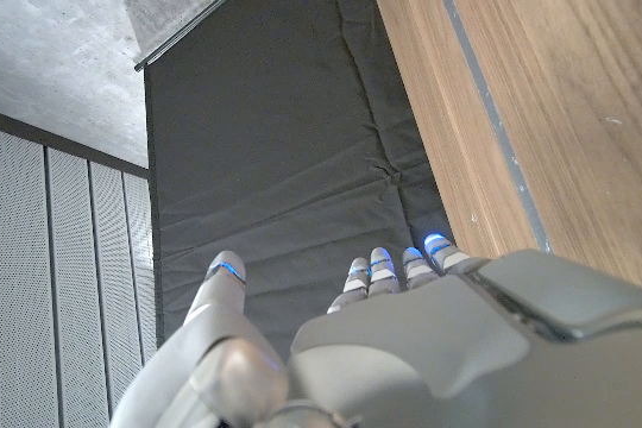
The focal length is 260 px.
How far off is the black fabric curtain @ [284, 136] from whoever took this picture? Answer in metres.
0.747

